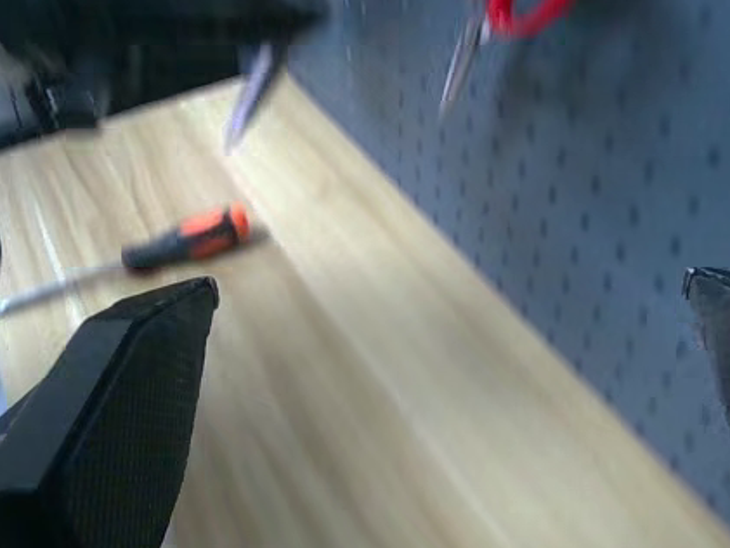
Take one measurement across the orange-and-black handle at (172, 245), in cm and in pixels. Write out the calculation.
Actual span ~ 8.7 cm
Edge pixels: (124, 261), (248, 222)
Span in pixels = sqrt((248 - 124)**2 + (261 - 222)**2) = 130 px
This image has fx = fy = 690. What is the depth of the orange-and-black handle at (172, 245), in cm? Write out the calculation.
Depth = focal length * actual span / span in pixels = 690 * 8.7 / 130 = 46.2 cm
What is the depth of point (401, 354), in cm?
40.8
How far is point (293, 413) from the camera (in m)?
0.382
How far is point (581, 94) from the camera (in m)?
0.301
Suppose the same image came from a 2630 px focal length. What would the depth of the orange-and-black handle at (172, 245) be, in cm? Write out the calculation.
Depth = focal length * actual span / span in pixels = 2630 * 8.7 / 130 = 176.0 cm
